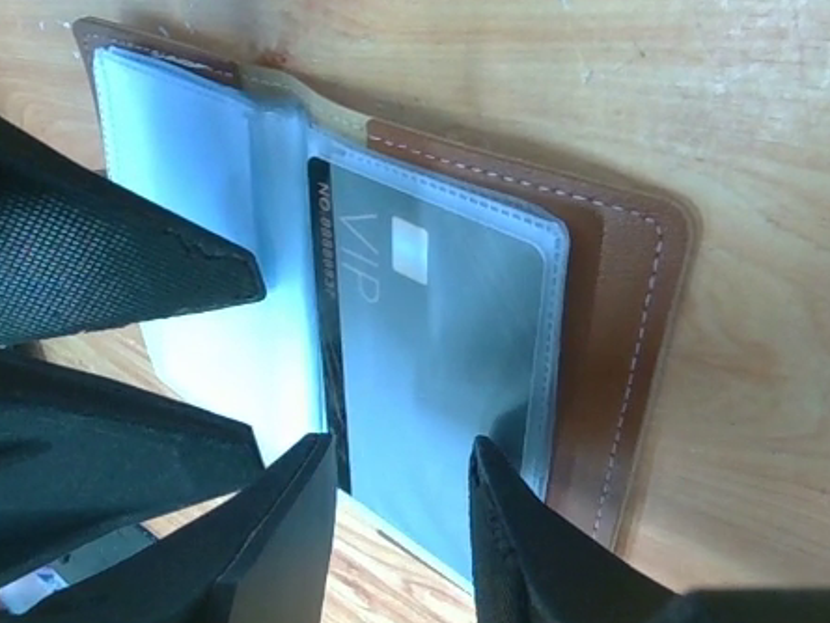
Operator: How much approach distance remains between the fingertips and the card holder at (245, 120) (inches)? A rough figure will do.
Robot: The card holder at (245, 120) is 2 in ahead.
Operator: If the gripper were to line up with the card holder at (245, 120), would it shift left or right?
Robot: Pretty sure it's left.
